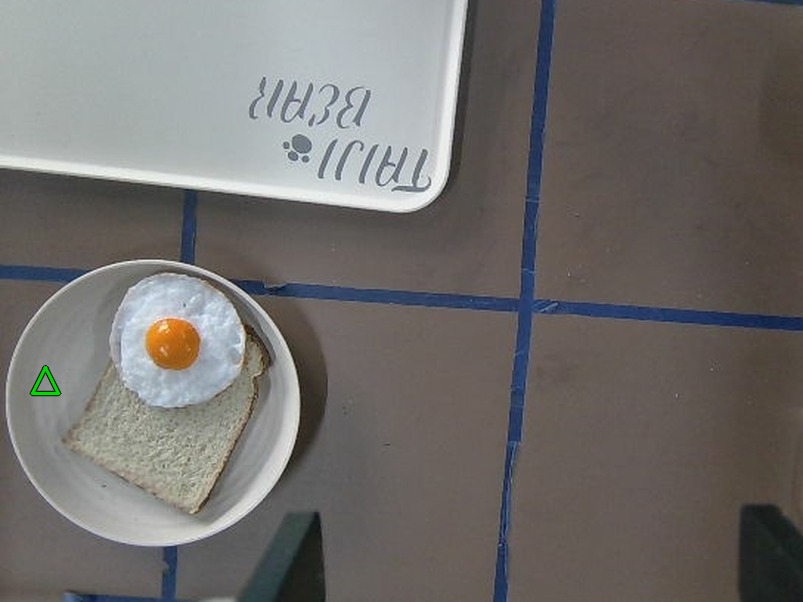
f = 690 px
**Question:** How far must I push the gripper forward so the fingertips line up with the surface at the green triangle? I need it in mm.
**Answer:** about 310 mm

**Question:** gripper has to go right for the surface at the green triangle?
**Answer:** no

